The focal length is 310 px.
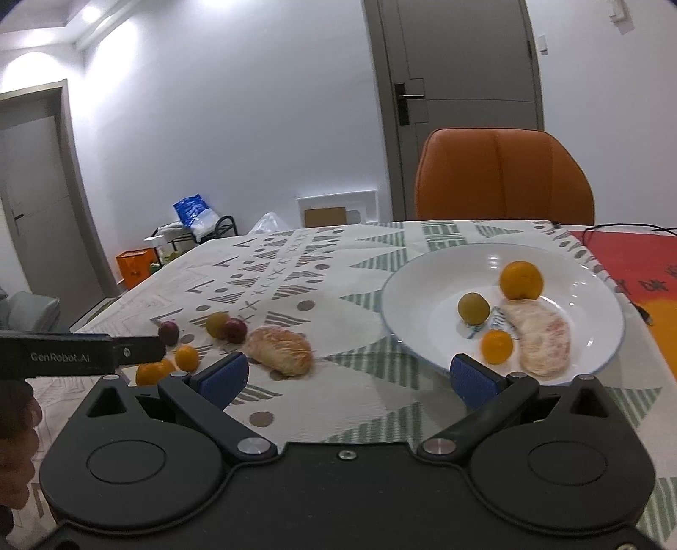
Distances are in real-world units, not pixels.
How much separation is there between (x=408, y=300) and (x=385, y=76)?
156.7 cm

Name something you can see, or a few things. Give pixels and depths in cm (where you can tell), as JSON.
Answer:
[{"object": "green fruit", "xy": [474, 309], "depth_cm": 24.5}, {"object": "white plate", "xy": [406, 292], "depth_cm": 27.6}, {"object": "red-orange mat", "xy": [635, 261]}]

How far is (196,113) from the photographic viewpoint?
65.62 inches

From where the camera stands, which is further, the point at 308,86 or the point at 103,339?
the point at 308,86

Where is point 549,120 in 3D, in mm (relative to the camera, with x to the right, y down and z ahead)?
(1046, -824, 1240)

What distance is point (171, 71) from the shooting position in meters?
1.540

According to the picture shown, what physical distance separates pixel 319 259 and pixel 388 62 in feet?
4.813

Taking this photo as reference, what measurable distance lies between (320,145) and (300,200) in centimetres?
33.9

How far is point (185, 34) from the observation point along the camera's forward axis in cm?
140.3

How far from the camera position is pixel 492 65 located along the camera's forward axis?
1.244 m

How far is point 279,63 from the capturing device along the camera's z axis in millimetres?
1456

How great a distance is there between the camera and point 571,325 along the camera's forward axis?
0.217m

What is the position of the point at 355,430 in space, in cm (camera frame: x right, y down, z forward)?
(0.5, 9.6, 18.5)

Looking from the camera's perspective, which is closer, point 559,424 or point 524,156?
point 559,424

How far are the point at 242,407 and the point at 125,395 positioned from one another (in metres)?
0.162

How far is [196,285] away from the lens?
41.7 cm

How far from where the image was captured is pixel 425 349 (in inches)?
8.72

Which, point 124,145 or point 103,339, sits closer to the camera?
point 103,339
